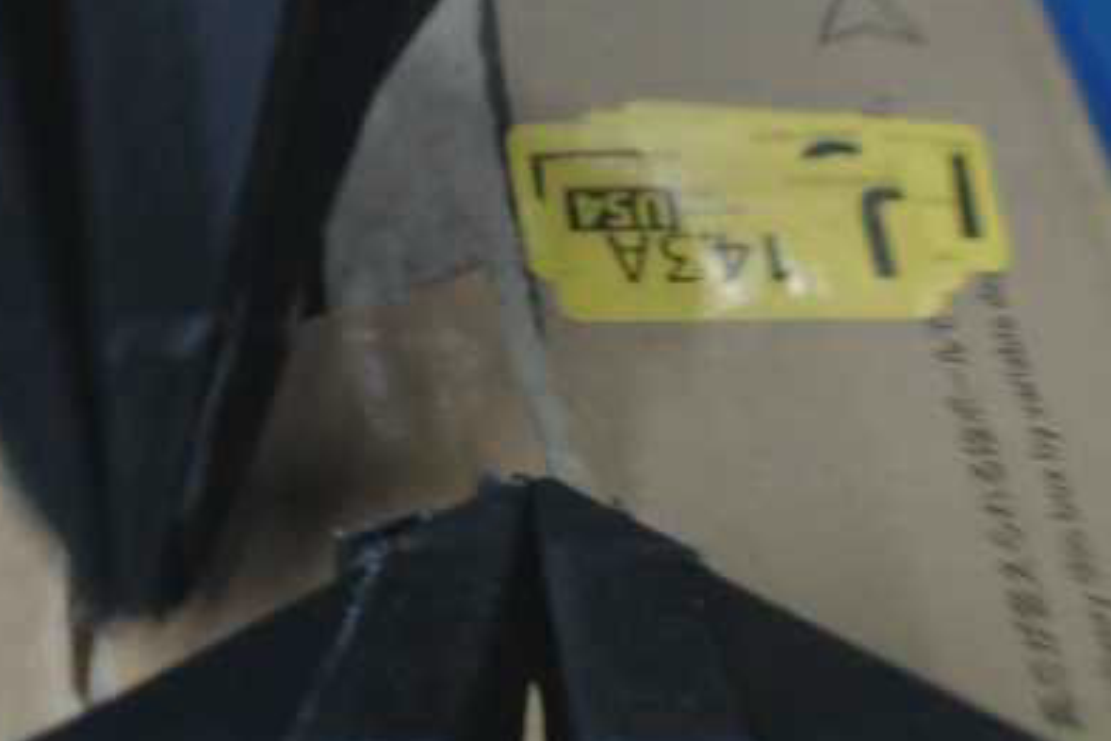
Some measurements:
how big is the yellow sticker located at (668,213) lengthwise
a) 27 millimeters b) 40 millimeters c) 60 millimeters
c
